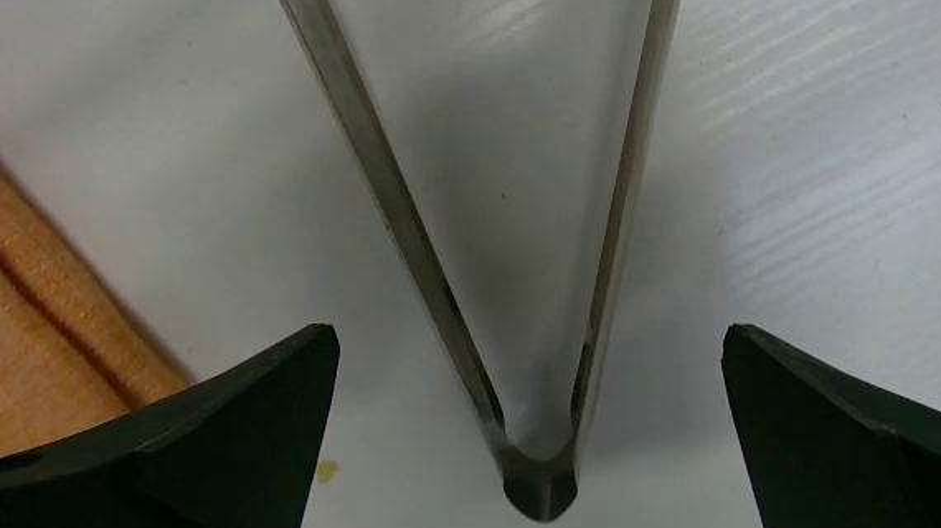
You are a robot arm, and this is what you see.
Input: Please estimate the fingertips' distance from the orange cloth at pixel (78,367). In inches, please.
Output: Roughly 4.8 in.
